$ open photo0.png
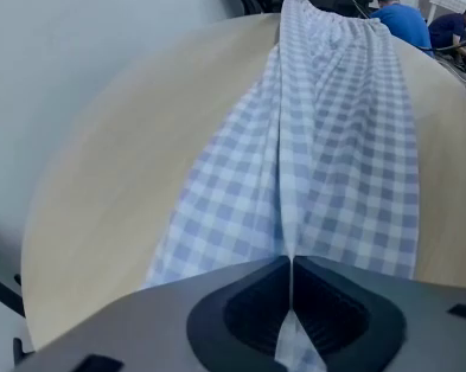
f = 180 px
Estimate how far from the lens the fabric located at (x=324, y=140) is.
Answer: 15.4 centimetres
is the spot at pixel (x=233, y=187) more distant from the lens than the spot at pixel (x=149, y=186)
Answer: no
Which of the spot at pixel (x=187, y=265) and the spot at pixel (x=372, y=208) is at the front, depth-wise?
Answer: the spot at pixel (x=372, y=208)
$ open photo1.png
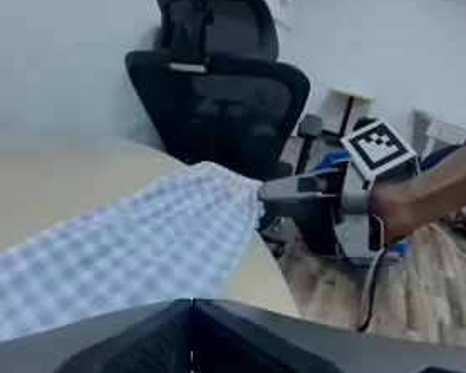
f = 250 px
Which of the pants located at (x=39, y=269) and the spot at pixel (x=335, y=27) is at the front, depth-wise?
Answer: the pants located at (x=39, y=269)
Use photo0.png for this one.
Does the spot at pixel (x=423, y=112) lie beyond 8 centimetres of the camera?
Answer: yes
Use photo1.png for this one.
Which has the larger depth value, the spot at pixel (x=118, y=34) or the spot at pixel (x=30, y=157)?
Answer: the spot at pixel (x=118, y=34)
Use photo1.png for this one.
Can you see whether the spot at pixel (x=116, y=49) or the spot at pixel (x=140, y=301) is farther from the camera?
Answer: the spot at pixel (x=116, y=49)
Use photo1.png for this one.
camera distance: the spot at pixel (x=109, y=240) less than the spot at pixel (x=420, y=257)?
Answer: yes
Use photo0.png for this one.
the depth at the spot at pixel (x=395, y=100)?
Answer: 14.4 centimetres
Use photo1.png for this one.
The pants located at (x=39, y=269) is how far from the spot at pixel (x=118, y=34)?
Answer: 136.4 centimetres
